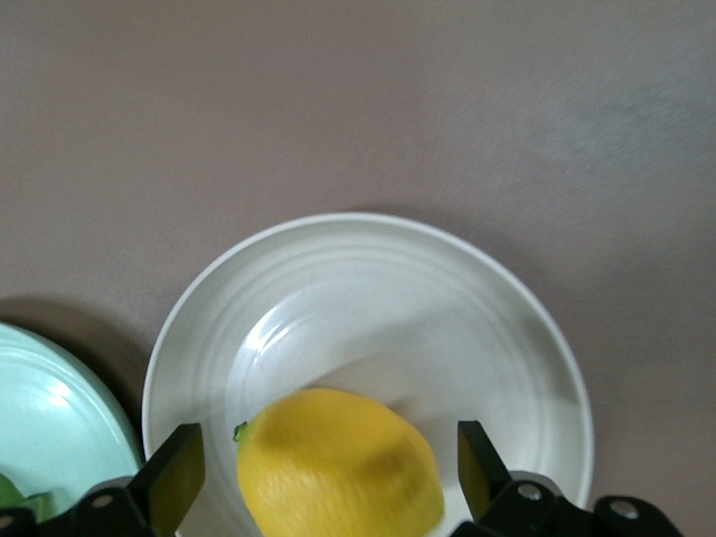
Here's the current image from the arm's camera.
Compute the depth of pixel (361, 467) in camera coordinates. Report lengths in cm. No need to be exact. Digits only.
16
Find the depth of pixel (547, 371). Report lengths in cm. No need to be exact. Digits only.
18
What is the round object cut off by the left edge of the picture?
It is a pale turquoise plate or shallow dish.
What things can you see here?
A yellow lemon on a white plate, part of a pale turquoise dish with something green on it, and two black gripper fingers.
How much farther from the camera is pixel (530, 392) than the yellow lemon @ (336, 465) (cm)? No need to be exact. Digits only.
3
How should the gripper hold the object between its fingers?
Gently, around its sides, without squeezing hard.
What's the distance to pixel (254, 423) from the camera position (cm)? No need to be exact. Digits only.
18
